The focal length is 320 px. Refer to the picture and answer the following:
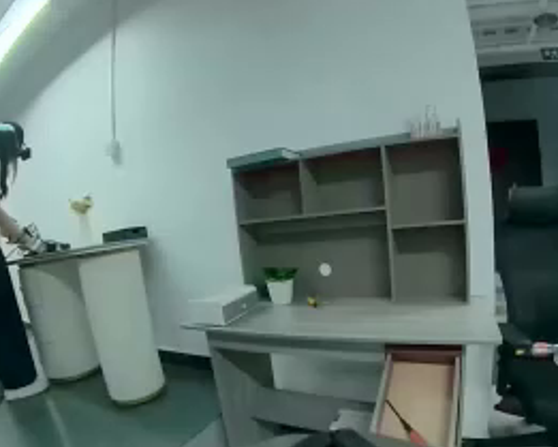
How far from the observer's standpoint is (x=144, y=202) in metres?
1.782

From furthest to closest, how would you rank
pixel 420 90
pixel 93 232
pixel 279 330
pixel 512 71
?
pixel 512 71 > pixel 93 232 > pixel 420 90 > pixel 279 330

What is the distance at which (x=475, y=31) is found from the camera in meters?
2.629

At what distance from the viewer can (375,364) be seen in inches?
45.26

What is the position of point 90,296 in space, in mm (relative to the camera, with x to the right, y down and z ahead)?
(-832, 293, 1333)

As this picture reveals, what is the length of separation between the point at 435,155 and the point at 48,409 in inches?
81.22

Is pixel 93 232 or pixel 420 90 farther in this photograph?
pixel 93 232

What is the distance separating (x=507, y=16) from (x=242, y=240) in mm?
2712

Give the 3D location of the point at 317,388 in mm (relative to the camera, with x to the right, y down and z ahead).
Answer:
(152, 715, 1282)

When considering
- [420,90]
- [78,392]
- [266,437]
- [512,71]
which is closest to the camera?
[420,90]

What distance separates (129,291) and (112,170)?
0.894 m

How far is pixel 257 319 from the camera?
105.5 cm

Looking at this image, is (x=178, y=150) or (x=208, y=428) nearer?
(x=208, y=428)

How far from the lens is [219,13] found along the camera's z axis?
58.79 inches

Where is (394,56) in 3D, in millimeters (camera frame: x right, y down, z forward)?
(399, -623, 1090)

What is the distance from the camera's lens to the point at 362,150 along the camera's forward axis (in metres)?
1.101

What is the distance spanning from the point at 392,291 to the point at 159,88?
61.24 inches

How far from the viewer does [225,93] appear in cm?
147.4

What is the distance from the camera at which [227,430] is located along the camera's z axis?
107.3cm

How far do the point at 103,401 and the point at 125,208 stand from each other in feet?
3.451

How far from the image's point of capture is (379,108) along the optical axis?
1.126 meters

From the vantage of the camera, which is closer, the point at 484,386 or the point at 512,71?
the point at 484,386

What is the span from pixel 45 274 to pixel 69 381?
62.2 centimetres
